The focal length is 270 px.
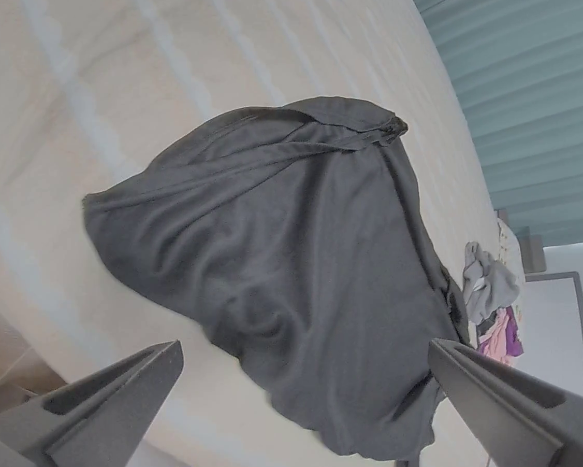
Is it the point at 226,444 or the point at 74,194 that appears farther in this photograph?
the point at 226,444

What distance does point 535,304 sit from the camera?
1.148 m

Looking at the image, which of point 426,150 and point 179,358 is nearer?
point 179,358

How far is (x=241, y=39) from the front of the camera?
207 mm

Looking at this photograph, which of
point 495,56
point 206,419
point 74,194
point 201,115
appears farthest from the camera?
point 495,56

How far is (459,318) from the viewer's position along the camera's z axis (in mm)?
440

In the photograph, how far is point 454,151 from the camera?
70.9 cm

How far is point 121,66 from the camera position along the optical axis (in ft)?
0.456

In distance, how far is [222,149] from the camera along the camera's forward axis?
7.17 inches

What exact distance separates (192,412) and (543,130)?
6.116ft

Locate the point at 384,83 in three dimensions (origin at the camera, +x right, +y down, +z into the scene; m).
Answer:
(0.160, -0.258, 0.406)

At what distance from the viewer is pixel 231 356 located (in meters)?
0.173

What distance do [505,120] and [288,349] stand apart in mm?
1726

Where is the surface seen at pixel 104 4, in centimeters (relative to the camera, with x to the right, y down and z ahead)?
(-13.4, -15.7, 12.6)

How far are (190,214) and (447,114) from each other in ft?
2.890

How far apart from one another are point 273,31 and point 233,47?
6.8 centimetres

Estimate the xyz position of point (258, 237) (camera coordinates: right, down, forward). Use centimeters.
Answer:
(-2.4, 0.3, 19.3)

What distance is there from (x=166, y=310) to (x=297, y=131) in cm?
17.8

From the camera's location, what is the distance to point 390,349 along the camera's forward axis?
30.7 centimetres

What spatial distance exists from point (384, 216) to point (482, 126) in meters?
1.498

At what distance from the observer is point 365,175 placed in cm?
30.6

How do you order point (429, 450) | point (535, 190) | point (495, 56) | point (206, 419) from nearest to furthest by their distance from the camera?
point (206, 419), point (429, 450), point (495, 56), point (535, 190)

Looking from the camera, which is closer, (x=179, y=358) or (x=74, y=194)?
(x=179, y=358)
